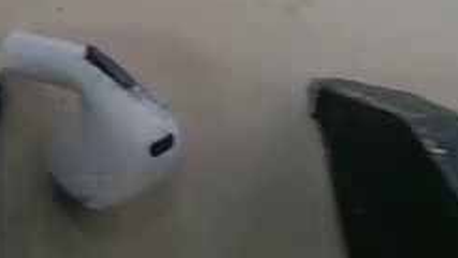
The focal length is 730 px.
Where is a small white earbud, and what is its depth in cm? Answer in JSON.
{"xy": [109, 120], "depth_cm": 9.2}
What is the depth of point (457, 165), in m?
0.07
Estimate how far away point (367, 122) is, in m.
0.09
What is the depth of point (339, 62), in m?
0.11
